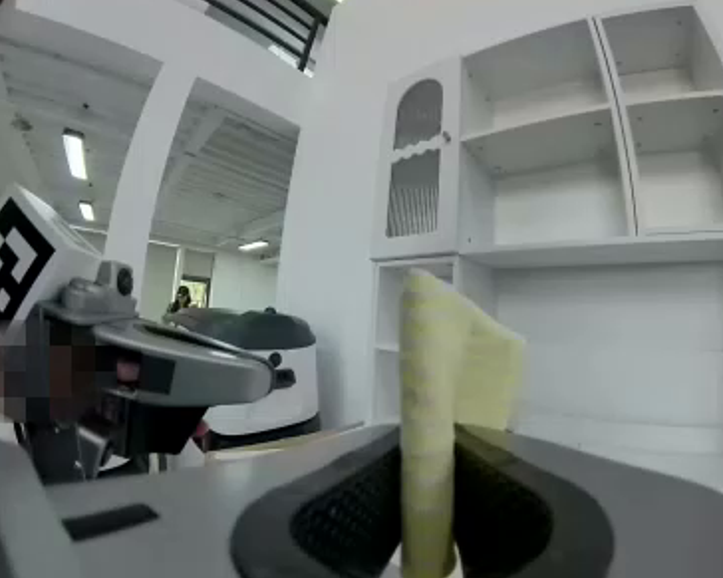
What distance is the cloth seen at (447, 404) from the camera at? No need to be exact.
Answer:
3 inches.
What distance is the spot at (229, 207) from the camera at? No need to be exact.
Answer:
156 inches.
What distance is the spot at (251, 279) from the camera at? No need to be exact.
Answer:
221 inches.
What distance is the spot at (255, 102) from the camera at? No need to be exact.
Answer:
71 inches.
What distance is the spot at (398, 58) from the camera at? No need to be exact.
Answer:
54 inches.
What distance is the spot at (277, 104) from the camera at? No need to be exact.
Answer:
75 inches.
